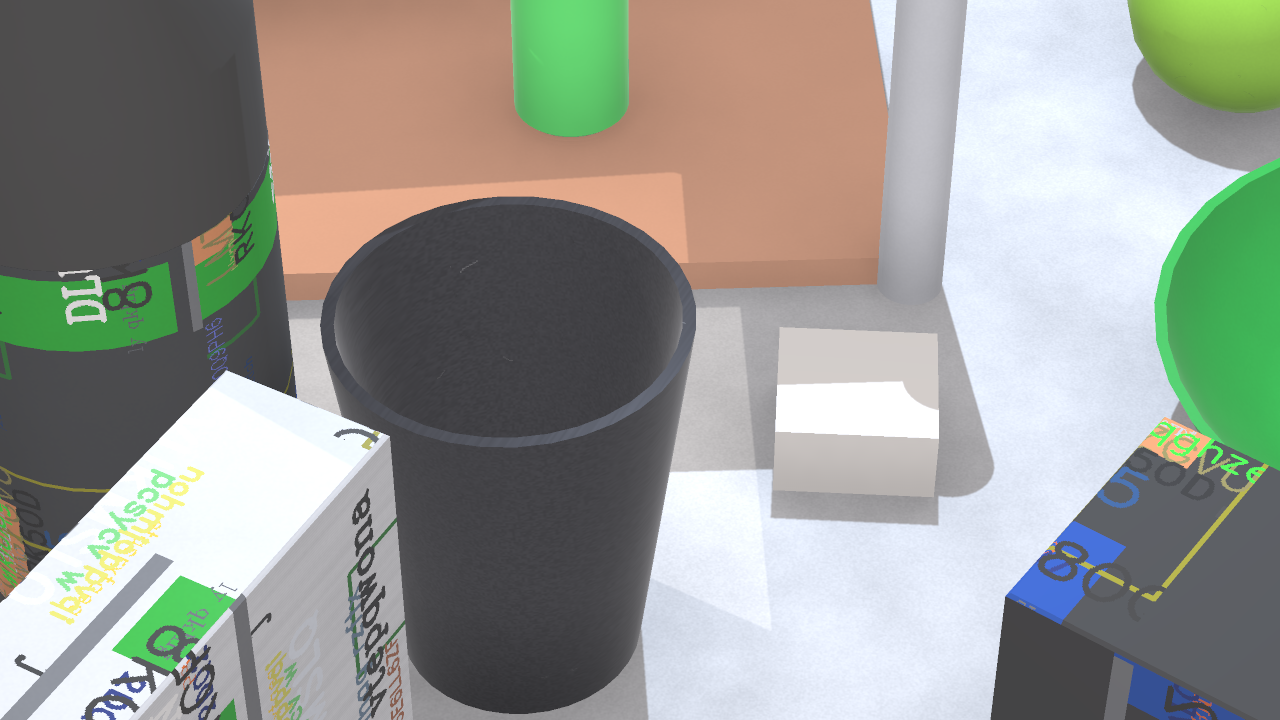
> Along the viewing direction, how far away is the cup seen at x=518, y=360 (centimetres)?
71.0 centimetres
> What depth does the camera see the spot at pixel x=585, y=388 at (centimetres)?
71.0 centimetres
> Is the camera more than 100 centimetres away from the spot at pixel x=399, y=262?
nope
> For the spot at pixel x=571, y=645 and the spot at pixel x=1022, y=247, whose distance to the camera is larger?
the spot at pixel x=1022, y=247
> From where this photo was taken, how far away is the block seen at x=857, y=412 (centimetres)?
74.9 centimetres
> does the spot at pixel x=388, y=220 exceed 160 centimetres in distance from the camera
nope
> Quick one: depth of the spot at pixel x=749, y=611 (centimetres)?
72.7 centimetres
